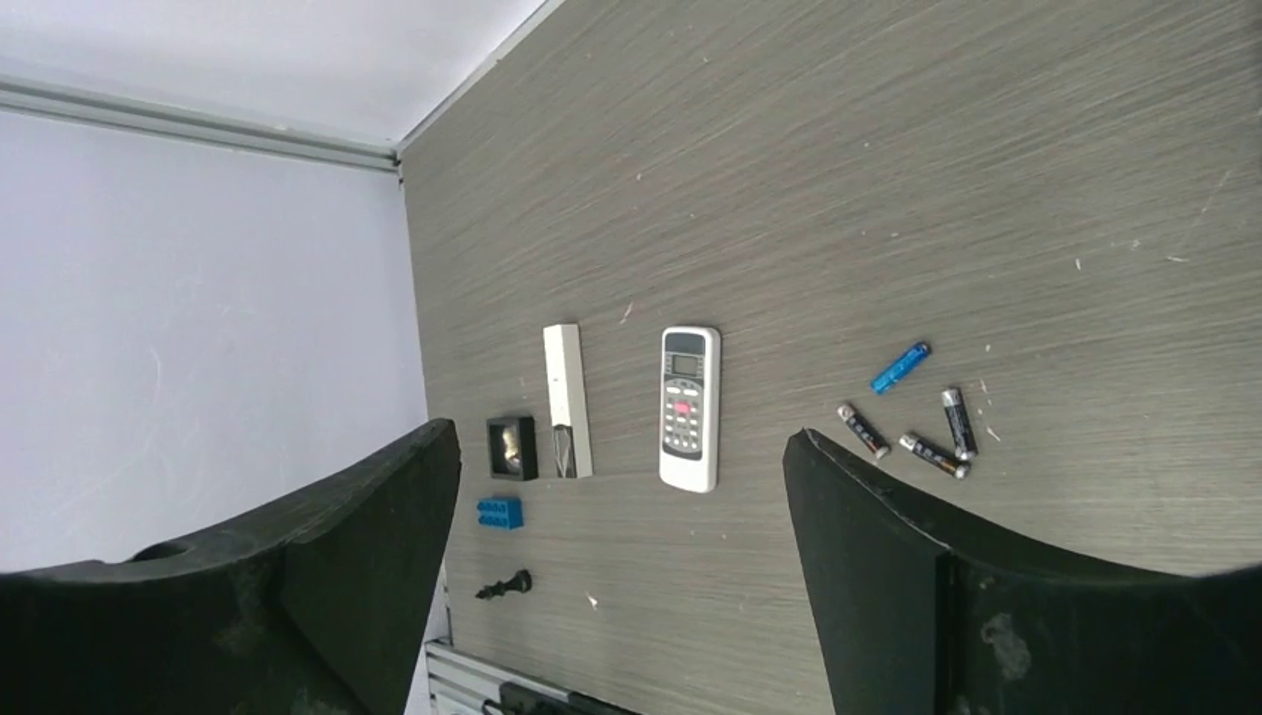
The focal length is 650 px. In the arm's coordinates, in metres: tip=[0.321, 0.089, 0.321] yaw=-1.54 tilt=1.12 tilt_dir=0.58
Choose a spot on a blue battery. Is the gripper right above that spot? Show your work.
Blue battery: pixel (917, 350)
Going straight down, the gripper lands at: (1036, 389)
Gap right in the image ≈ -0.063 m
Gap up in the image ≈ 0.022 m
Image right, in the arm's axes = (cos(yaw), sin(yaw)) = (cos(-1.54), sin(-1.54)) = (0.031, -1.000)
Image up, in the arm's axes = (-sin(yaw), cos(yaw)) = (1.000, 0.031)
Move = gap right × image right + gap up × image up = -0.063 × (0.031, -1.000) + 0.022 × (1.000, 0.031) = (0.020, 0.064) m
Goal = tip + move = (0.321, 0.089) + (0.020, 0.064) = (0.341, 0.153) m
Distance to move = √(0.020² + 0.064²) = 0.067 m
Lined up (within 0.02 m)? 0.067 ≥ 0.02, so no
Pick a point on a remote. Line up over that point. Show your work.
Remote: pixel (689, 343)
Going straight down, the gripper lands at: (1036, 389)
Gap right in the image ≈ -0.245 m
Gap up in the image ≈ 0.029 m
Image right, in the arm's axes = (cos(yaw), sin(yaw)) = (cos(-1.54), sin(-1.54)) = (0.031, -1.000)
Image up, in the arm's axes = (-sin(yaw), cos(yaw)) = (1.000, 0.031)
Move = gap right × image right + gap up × image up = -0.245 × (0.031, -1.000) + 0.029 × (1.000, 0.031) = (0.021, 0.246) m
Goal = tip + move = (0.321, 0.089) + (0.021, 0.246) = (0.342, 0.335) m
Distance to move = √(0.021² + 0.246²) = 0.247 m
Lined up before moving (within 0.02 m)? 0.247 ≥ 0.02, so no
